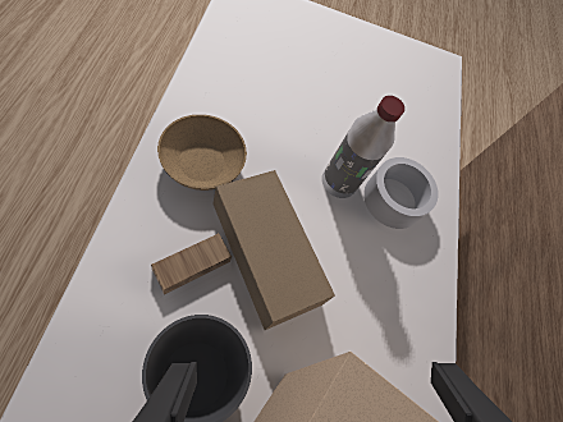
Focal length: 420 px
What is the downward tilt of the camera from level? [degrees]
approximately 62 degrees

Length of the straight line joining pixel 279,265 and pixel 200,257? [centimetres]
approximately 10.1 cm

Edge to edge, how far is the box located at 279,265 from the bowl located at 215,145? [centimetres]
approximately 0.6 cm

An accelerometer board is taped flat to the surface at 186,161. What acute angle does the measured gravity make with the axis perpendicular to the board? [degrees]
approximately 1 degree

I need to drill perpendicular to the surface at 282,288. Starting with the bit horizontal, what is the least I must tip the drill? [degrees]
approximately 90 degrees

